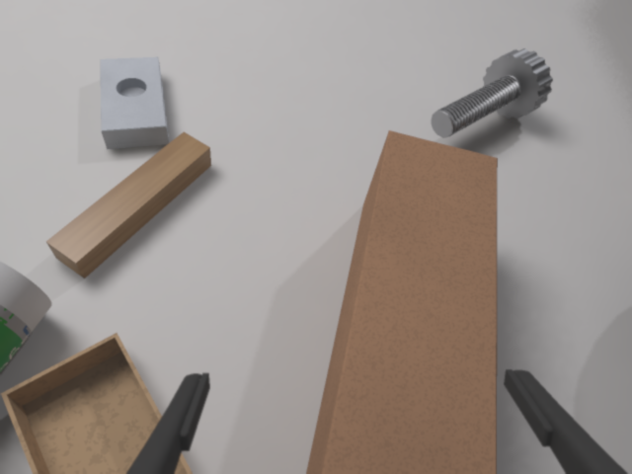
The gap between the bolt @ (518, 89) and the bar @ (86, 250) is 15.1cm.
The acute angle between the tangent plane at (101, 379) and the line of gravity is 90 degrees.
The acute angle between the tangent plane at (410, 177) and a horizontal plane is 0 degrees.
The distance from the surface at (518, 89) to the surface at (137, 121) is 26.8cm.
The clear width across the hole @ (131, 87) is 1.9cm.
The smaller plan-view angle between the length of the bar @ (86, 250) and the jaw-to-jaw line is 57 degrees.
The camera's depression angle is 55 degrees.
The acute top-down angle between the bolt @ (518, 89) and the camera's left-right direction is 38 degrees.
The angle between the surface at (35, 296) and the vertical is 18 degrees.
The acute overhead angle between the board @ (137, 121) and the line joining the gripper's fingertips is 77 degrees.
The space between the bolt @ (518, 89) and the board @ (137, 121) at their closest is 17.7cm.
